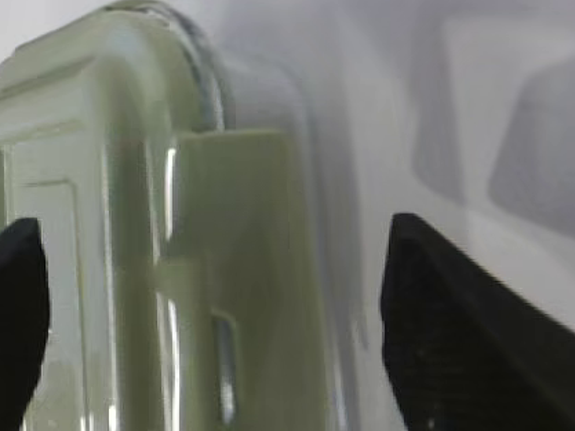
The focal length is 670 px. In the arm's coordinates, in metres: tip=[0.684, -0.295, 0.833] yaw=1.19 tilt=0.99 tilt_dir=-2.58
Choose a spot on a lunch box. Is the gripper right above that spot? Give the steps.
Lunch box: at (146, 270)
Spot straight below the gripper: (395, 240)
Gap right in the image ≈ -0.024 m
Gap up in the image ≈ -0.004 m
Image right, in the arm's axes = (cos(yaw), sin(yaw)) = (cos(1.19), sin(1.19)) = (0.372, 0.928)
Image up, in the arm's axes = (-sin(yaw), cos(yaw)) = (-0.928, 0.372)
Move = gap right * image right + gap up * image up = -0.024 * (0.372, 0.928) + (-0.004) * (-0.928, 0.372) = (-0.005, -0.024) m
New position = tip + move = (0.684, -0.295) + (-0.005, -0.024) = (0.679, -0.319) m
Distance to move = sqrt((-0.005)^2 + (-0.024)^2) = 0.025 m
Lined up (within 0.02 m)? 0.025 >= 0.02, so no
